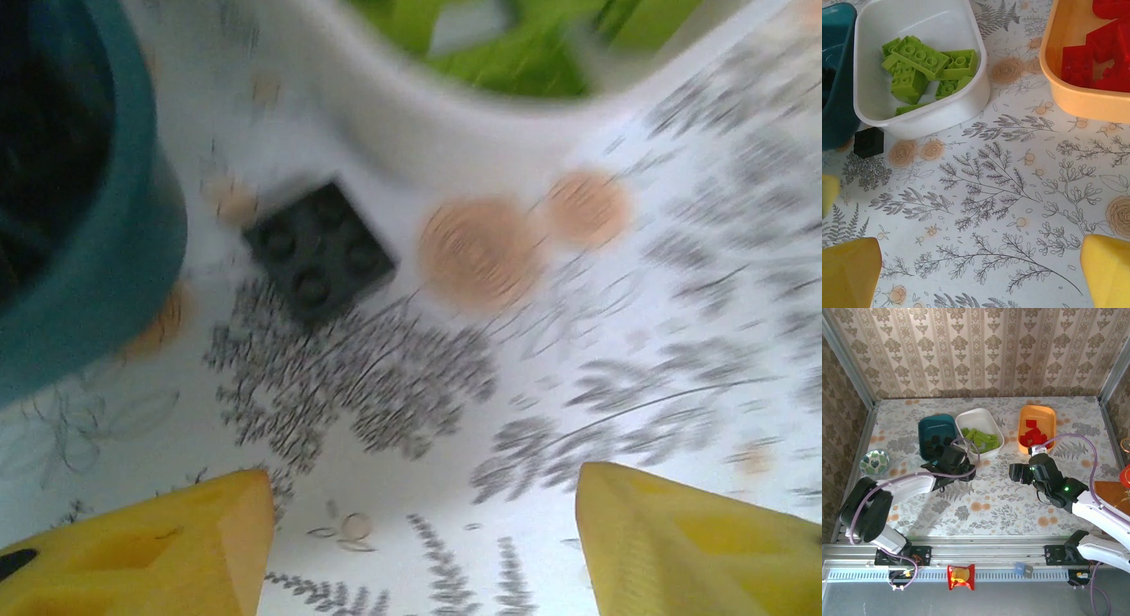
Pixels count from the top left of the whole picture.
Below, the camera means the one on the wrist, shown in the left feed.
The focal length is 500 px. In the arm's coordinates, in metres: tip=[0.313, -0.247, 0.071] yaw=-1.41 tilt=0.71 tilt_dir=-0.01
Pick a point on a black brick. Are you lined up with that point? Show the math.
Black brick: at (319, 245)
Going straight down, the gripper lands at: (396, 471)
Offset right in the picture ≈ -0.023 m
Offset up in the picture ≈ 0.062 m
Picture right, in the arm's axes = (cos(yaw), sin(yaw)) = (cos(-1.41), sin(-1.41)) = (0.160, -0.987)
Picture up, in the arm's axes = (-sin(yaw), cos(yaw)) = (0.987, 0.160)
Move = offset right × picture right + offset up × picture up = -0.023 × (0.160, -0.987) + 0.062 × (0.987, 0.160) = (0.058, 0.033) m
New position = tip + move = (0.313, -0.247) + (0.058, 0.033) = (0.371, -0.214) m
Distance to move = √(0.058² + 0.033²) = 0.067 m
Lined up (within 0.02 m)? 0.067 ≥ 0.02, so no
